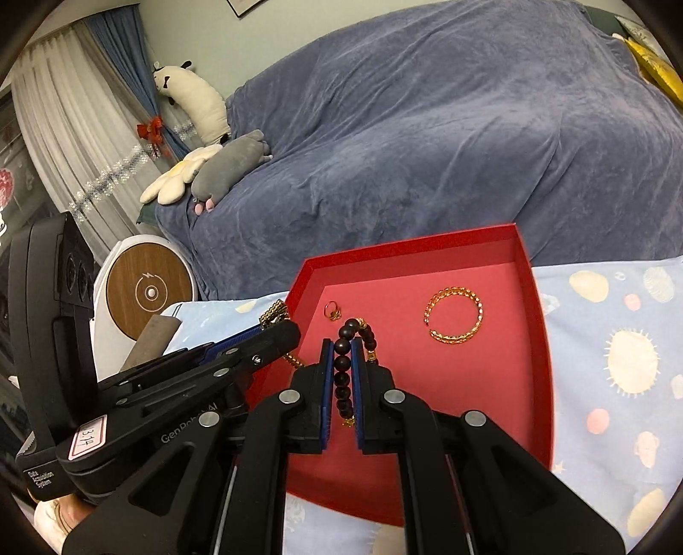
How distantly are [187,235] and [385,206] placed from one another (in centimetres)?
91.6

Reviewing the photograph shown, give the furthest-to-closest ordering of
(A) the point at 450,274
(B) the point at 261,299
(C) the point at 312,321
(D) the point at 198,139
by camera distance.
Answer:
1. (D) the point at 198,139
2. (B) the point at 261,299
3. (C) the point at 312,321
4. (A) the point at 450,274

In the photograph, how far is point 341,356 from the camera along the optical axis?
115mm

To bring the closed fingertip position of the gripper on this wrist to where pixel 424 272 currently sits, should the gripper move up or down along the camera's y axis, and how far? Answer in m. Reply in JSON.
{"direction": "up", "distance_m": 0.042}

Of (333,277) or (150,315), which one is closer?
(333,277)

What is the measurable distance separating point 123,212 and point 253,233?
3.218 ft

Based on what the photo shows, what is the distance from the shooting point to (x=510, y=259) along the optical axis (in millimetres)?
226

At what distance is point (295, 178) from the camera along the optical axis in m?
0.772

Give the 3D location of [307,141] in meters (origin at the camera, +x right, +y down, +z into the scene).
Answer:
(-0.146, -0.572, 0.995)

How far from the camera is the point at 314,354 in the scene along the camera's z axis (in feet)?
0.882

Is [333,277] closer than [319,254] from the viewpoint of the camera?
Yes

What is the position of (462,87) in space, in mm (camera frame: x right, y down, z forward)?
(406, -640, 648)

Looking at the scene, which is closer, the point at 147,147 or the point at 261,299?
the point at 261,299

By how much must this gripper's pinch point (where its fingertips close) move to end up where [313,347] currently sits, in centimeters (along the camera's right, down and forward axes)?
(-3.1, 3.9, 14.7)

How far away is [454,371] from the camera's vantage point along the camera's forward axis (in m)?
0.191

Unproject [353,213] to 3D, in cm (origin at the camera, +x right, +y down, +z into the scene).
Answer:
(3.1, -17.4, 70.0)

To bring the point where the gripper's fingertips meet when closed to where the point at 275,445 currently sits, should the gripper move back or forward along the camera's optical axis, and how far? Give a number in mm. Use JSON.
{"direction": "back", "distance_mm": 73}

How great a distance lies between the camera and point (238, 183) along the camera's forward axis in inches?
40.58

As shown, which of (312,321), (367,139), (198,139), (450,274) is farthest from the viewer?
(198,139)

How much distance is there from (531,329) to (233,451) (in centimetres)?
21.1

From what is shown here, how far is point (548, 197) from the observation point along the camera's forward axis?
0.460 metres

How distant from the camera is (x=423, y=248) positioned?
254 millimetres

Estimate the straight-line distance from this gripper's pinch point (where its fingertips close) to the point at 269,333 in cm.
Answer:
4.2

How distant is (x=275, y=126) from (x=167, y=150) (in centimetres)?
76.5

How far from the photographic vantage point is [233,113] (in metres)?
1.233

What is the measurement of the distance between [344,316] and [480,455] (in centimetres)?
24.3

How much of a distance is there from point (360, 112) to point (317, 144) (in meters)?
0.214
